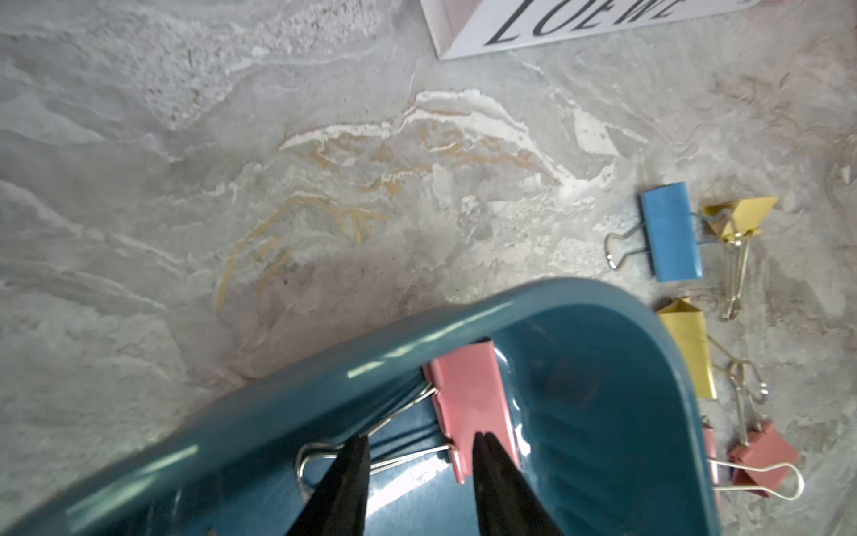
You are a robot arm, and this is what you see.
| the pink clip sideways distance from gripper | 0.02 m right. |
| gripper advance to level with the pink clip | 0.02 m. |
